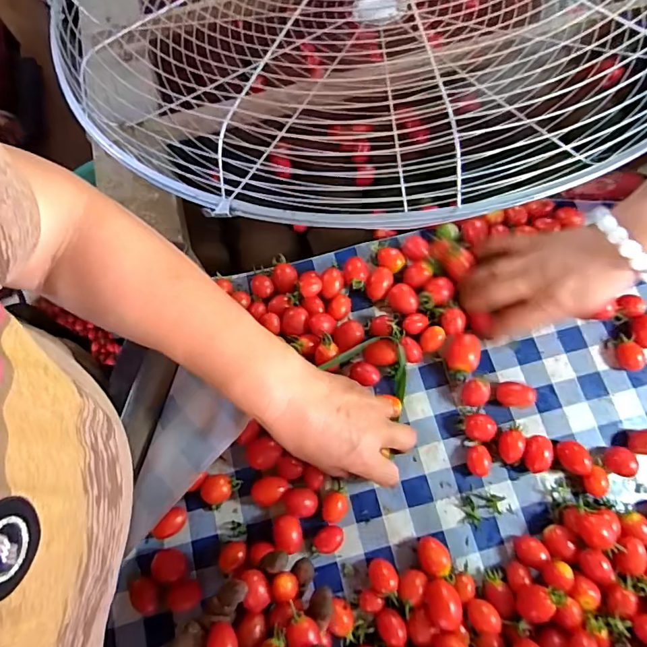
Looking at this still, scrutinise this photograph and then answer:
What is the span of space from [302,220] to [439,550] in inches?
11.92

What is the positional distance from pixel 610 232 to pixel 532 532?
0.269 meters

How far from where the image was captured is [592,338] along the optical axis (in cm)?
45.9

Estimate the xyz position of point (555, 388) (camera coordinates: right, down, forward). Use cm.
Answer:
(22.7, 6.4, 44.3)

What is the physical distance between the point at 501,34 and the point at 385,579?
60.3cm

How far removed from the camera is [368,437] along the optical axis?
35.6 cm

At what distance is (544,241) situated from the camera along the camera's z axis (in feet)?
1.354

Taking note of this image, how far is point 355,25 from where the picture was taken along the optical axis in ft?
1.807

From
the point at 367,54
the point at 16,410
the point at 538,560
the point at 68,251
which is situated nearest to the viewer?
the point at 16,410

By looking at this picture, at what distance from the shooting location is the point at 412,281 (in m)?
0.465

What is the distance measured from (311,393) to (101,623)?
0.180 m

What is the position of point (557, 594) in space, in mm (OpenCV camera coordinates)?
(183, 211, 353)

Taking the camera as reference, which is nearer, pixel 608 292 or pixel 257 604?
pixel 257 604

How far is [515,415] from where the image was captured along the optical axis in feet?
1.436

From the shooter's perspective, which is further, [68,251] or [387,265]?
[387,265]

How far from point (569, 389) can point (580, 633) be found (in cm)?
20.2

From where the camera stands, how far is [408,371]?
0.452m

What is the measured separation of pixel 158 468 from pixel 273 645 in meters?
0.161

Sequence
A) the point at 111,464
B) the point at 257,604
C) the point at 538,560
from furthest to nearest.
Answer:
the point at 538,560 > the point at 257,604 > the point at 111,464

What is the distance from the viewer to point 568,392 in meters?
0.441

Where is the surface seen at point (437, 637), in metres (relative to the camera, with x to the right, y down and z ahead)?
(0.090, 0.247, 0.357)

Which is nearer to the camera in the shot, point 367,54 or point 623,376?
point 623,376

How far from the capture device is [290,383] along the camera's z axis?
325mm
